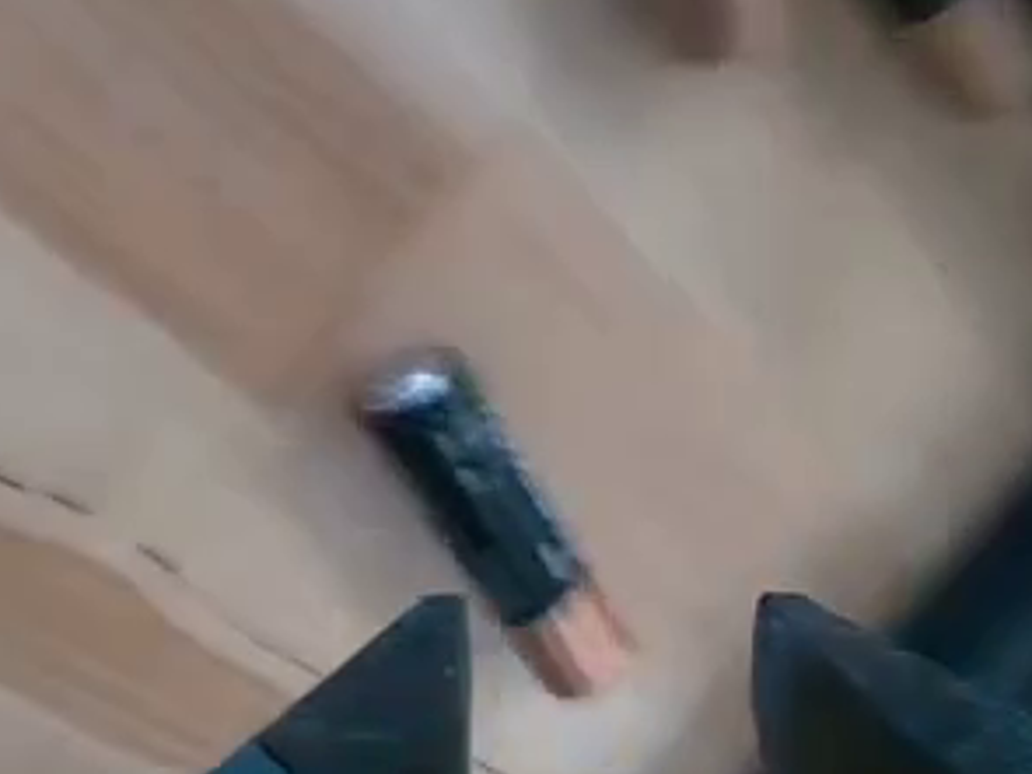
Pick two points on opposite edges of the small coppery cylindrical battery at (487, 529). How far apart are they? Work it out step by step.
Physical size ≈ 1.3 cm
Endpoints: (454, 552), (541, 494)
Size in the image = √((541 − 454)² + (552 − 494)²) = 105 px
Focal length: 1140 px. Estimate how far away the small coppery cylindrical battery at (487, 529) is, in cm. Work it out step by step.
Depth = focal length × physical size ÷ size in the image = 1140 × 1.3 ÷ 105 = 14.1 cm
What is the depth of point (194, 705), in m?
0.138
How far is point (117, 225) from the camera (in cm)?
11.5
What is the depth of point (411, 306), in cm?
13.0
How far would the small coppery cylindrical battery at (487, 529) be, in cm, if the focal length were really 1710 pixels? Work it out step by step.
Depth = focal length × physical size ÷ size in the image = 1710 × 1.3 ÷ 105 = 21.2 cm
